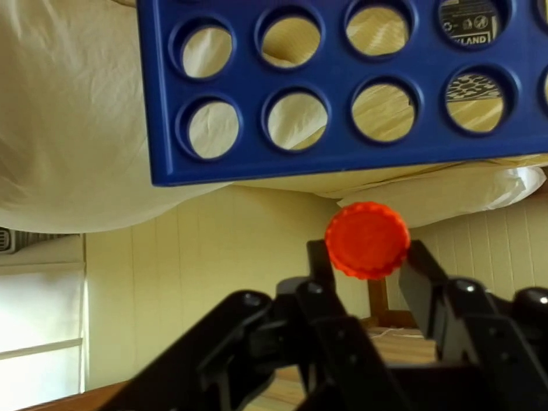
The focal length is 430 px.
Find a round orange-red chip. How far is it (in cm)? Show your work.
Position in the image: (367, 236)
Opposite edges: (325, 240), (409, 240)
Apparent size = 409 - 325 = 84 px
Real size: about 3.1 cm
Depth = focal length * real size / apparent size = 430 * 3.1 / 84 = 15.9 cm
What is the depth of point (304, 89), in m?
0.171
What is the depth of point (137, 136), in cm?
45.8
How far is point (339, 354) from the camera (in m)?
0.091
